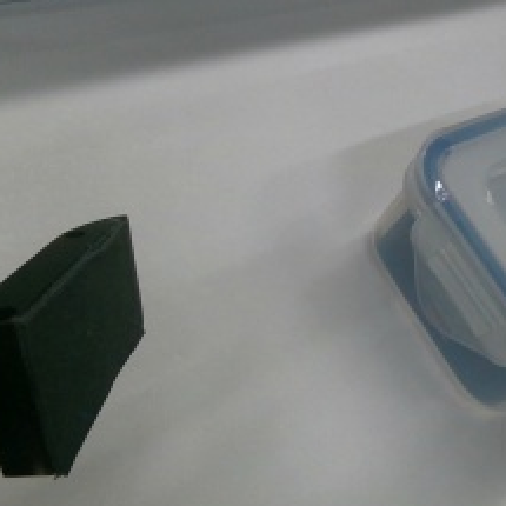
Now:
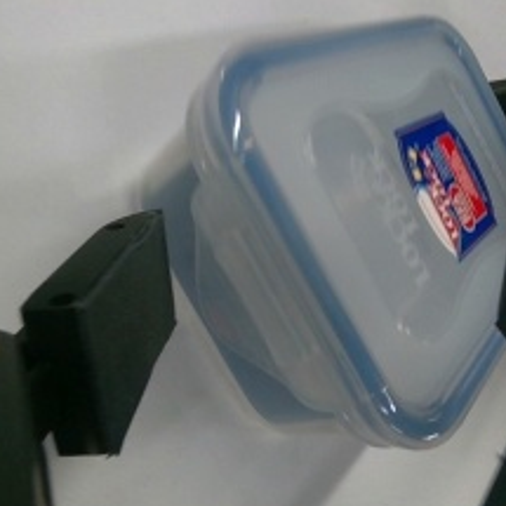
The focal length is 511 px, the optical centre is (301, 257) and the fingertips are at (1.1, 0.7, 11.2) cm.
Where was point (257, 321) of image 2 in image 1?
[460, 307]
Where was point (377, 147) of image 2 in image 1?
out of view
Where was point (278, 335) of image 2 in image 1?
[475, 314]
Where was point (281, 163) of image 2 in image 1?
[468, 203]
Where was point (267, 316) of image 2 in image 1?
[465, 302]
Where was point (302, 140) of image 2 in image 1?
[482, 186]
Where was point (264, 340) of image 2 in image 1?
[466, 321]
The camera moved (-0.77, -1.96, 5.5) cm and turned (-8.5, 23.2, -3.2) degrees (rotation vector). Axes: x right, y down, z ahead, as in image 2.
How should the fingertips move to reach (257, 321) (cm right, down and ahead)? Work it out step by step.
Same point in image 1: (460, 307)
Lens distortion: small
Without the rotation = (460, 307) rotated by (8.5, -23.2, 3.2) degrees = (247, 232)
Parallax in y = 232 - 321 = -89 px
Pixels from centre = 232 - 257 = -25 px
Depth = (focal length * move down - pixels from centre * move ahead) / parallax = (511 * (-1.96) - (-25) * 5.5) / (-89) = (-1001.56 - (-137.5)) / (-89) = -864.06 / (-89) = 9.7 cm
Right of the camera = (x - centre x) * depth / focal length = (257 - 301) * 9.7 / 511 = -0.8 cm
Down from the camera = (y - centre y) * depth / focal length = (321 - 257) * 9.7 / 511 = 1.2 cm
Offset = (right, down, depth) - fingertips = (-0.8, 1.2, 9.7) - (1.1, 0.7, 11.2) = (-1.9, 0.5, -1.5) cm
Between the fingers? yes
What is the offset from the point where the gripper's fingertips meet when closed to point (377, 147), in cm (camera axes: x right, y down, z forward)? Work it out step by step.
Same point in image 1: out of view, so can't triangulate
Depth ~ 11.4 cm
Right of the camera = (x - centre x) * depth / focal length = (377 - 301) * 11.4 / 511 = 1.7 cm
Down from the camera = (y - centre y) * depth / focal length = (147 - 257) * 11.4 / 511 = -2.5 cm
Offset = (right, down, depth) - fingertips = (1.7, -2.5, 11.4) - (1.1, 0.7, 11.2) = (0.6, -3.2, 0.2) cm
Between the fingers? no
